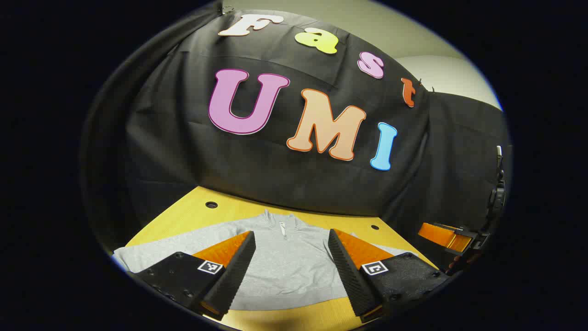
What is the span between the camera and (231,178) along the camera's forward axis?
0.590m

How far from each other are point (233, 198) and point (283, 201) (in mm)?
227

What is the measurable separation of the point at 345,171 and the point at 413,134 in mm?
491

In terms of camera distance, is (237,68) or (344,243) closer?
(344,243)

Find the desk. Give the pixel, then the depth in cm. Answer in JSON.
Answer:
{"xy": [193, 211], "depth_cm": 41.6}

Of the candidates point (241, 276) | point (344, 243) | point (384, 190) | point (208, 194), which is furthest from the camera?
point (384, 190)

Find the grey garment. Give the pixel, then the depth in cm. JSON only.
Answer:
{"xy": [285, 266], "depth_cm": 29.5}

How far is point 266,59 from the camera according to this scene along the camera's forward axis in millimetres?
447

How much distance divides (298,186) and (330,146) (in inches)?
9.47

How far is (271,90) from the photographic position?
0.492 metres

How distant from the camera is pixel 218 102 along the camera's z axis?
47.7cm

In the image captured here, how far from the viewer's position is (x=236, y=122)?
0.513m

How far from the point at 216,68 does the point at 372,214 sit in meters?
1.176

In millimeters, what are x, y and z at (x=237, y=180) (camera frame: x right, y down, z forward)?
(-246, 55, 595)

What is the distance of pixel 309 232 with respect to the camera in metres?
0.487

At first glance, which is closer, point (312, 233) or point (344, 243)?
point (344, 243)

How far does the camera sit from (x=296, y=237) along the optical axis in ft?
1.449

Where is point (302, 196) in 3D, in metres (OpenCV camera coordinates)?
(0.034, 0.138, 0.656)

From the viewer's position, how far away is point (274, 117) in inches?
21.07
